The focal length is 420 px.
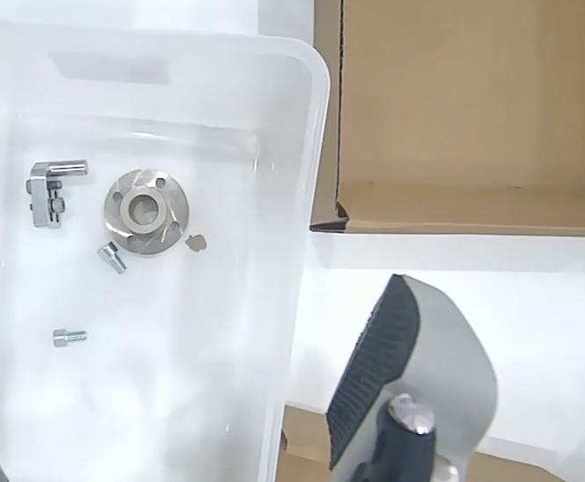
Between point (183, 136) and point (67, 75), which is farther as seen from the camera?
point (183, 136)

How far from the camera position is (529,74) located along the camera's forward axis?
318 millimetres

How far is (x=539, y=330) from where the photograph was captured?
329 mm

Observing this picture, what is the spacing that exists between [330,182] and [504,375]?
20.1 cm

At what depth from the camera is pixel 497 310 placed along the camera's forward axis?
1.056ft

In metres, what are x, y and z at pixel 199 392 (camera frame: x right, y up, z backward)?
(-0.064, -0.108, -0.283)

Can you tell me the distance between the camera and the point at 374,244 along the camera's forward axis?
0.991ft

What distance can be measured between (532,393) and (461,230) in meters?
0.168

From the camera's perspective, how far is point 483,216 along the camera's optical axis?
0.252 meters

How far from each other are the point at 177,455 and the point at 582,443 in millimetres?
296

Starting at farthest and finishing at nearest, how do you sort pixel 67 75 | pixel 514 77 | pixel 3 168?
pixel 514 77 > pixel 3 168 > pixel 67 75

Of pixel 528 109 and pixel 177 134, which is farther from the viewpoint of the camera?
pixel 528 109

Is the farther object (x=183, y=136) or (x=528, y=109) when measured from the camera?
(x=528, y=109)

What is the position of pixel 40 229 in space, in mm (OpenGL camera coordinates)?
(-171, 7, -256)

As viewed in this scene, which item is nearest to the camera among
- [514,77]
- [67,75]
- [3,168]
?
[67,75]

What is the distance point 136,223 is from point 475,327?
242 mm

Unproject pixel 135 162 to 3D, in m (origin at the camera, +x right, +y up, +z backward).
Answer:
(-0.105, 0.051, -0.267)

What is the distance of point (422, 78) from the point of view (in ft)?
0.997

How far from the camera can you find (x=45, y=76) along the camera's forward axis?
20.5 centimetres

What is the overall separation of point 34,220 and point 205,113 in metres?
0.135

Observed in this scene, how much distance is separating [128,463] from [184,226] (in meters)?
0.175

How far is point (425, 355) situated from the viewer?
8.9cm

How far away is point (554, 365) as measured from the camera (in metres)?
0.333
